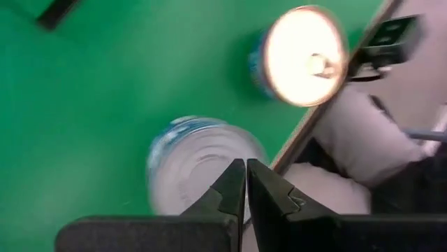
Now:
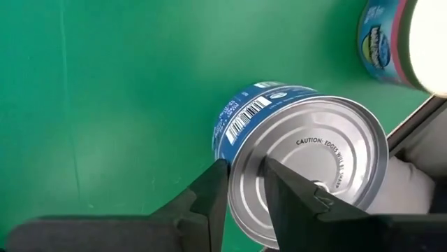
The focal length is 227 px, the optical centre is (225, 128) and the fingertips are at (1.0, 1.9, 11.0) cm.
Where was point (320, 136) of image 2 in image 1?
[214, 153]
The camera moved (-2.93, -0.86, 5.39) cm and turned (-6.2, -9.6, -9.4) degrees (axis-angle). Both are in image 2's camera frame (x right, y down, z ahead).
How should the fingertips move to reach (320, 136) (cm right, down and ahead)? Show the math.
Match in image 1: (214, 153)
Lens distortion: small
With the camera's turn undone = (214, 153) rotated by (6.2, 9.6, 9.4) degrees = (250, 129)
Shift in x = 250 - 320 = -70 px
Pixels from centre = 250 - 225 = 25 px
Depth = (focal length * move right - pixels from centre * move ahead) / shift = (227 * (-2.93) - 25 * 5.39) / (-70) = (-665.11 - 134.75) / (-70) = -799.86 / (-70) = 11.4 cm
Right of the camera = (x - centre x) * depth / focal length = (320 - 225) * 11.4 / 227 = 4.8 cm
Down from the camera = (y - centre y) * depth / focal length = (136 - 128) * 11.4 / 227 = 0.4 cm
From the fingertips = (right, down, depth) - fingertips = (4.8, 0.4, 11.4) - (1.0, 1.9, 11.0) = (3.8, -1.5, 0.4) cm
Would the fingertips close on that exact spot? maybe
